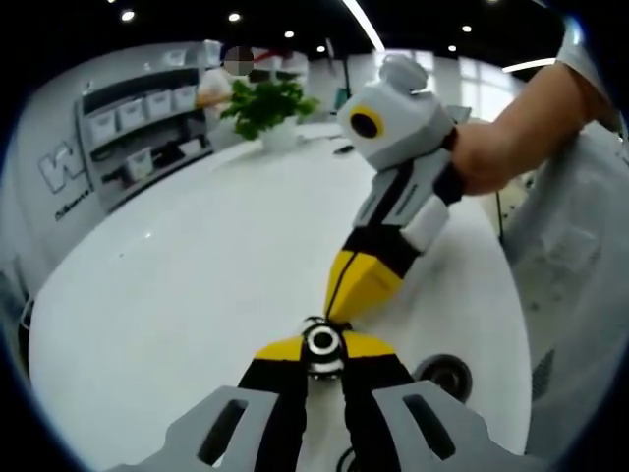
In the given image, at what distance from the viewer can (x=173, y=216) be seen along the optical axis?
368 millimetres

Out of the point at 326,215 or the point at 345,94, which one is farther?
the point at 345,94

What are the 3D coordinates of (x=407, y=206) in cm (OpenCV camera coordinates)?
(5.4, -2.1, 11.9)

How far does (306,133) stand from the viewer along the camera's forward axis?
104.3 centimetres

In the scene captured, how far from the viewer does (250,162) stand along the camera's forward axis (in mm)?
642

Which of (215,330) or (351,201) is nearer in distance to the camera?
(215,330)

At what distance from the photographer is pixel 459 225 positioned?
235 millimetres

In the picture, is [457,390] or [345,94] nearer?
[457,390]

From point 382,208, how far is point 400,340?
0.10 metres

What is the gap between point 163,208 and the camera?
1.392 feet

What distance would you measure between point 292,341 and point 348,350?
31 mm

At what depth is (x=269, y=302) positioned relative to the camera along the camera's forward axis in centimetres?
17.4

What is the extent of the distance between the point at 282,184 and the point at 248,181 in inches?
4.48

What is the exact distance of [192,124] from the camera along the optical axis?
2004mm

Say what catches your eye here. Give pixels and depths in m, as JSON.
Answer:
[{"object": "wheel", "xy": [322, 342], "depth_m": 0.126}]

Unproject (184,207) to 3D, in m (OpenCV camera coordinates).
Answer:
(-0.306, -0.077, 0.398)

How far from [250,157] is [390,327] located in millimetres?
766

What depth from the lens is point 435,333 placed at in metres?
0.13
